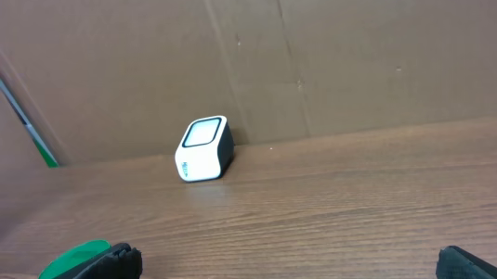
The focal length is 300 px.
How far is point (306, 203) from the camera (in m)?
0.444
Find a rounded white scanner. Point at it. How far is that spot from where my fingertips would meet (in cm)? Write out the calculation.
Where the fingertips would meet: pixel (293, 260), depth ≈ 9.5 cm
Rounded white scanner: pixel (205, 149), depth ≈ 56.5 cm
Ahead = object depth − fingertip depth = 56.5 − 9.5 = 47.0 cm
Right of the fingertips ≈ -16.6 cm
Down from the fingertips ≈ -3.5 cm
Distance = √(ahead² + right² + down²) = √(47.0² + (-16.6)² + (-3.5)²) = 50.0 cm
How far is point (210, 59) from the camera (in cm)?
63.9
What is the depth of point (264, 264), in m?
0.353
